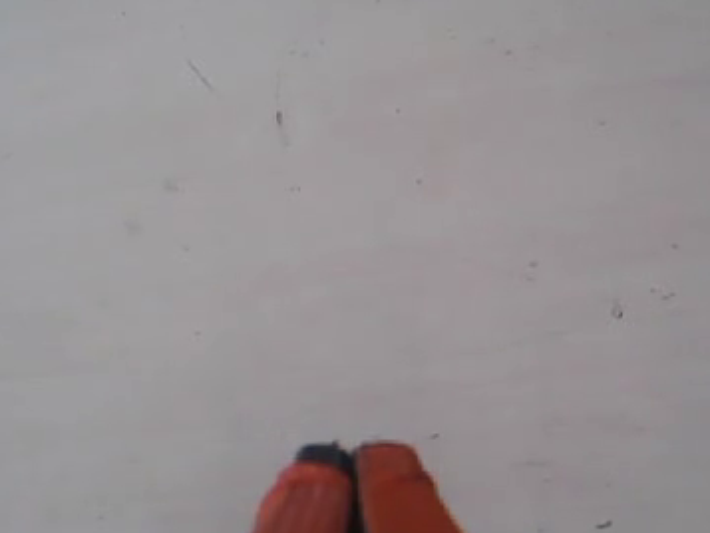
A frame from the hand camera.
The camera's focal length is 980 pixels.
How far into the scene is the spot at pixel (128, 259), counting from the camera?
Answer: Approx. 42.2 cm
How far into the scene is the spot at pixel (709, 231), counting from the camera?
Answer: Approx. 36.3 cm
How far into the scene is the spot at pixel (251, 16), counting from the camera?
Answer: Approx. 50.3 cm
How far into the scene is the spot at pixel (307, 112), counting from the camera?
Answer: Approx. 45.1 cm
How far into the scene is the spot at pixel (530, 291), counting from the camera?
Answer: Approx. 36.6 cm
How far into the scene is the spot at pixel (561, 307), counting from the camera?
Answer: Approx. 35.9 cm
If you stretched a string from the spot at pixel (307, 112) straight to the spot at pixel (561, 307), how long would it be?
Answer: Approx. 16.0 cm
